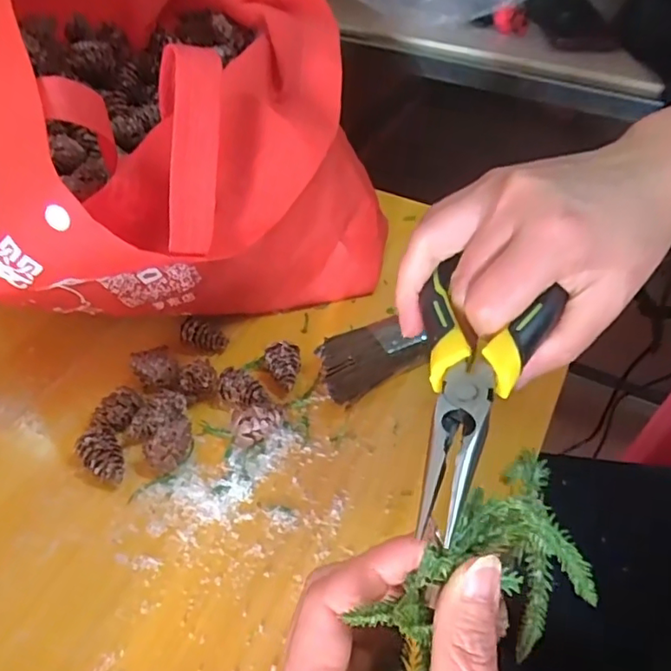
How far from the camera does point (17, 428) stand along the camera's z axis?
35.9 centimetres

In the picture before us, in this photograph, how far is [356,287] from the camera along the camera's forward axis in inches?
17.26

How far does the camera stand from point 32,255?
0.889ft

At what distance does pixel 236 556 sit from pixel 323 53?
336mm

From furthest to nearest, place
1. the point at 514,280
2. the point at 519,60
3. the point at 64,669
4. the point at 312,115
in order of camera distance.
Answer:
1. the point at 519,60
2. the point at 312,115
3. the point at 64,669
4. the point at 514,280

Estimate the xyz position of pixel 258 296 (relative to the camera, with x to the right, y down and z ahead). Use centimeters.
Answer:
(-5.4, -2.8, 40.2)

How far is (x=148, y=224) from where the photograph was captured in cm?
31.0

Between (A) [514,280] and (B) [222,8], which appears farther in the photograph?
(B) [222,8]

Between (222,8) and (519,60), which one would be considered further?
(519,60)

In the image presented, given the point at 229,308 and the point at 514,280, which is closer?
the point at 514,280

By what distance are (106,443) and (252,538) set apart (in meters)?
0.100

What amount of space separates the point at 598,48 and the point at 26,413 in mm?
703

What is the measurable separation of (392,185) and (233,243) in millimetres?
757

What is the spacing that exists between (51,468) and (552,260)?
29.5 centimetres

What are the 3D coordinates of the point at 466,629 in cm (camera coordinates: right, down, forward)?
(3.7, 8.2, 16.1)

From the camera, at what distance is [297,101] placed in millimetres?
390

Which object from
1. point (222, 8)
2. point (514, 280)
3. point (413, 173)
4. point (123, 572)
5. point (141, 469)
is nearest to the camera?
point (514, 280)

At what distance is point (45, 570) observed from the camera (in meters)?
0.296

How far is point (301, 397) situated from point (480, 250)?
0.180 meters

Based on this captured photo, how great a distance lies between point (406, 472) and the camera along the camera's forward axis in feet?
1.111

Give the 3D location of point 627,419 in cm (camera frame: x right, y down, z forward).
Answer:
(43.7, 12.5, 86.2)

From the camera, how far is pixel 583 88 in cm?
61.7

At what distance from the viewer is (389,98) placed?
789mm
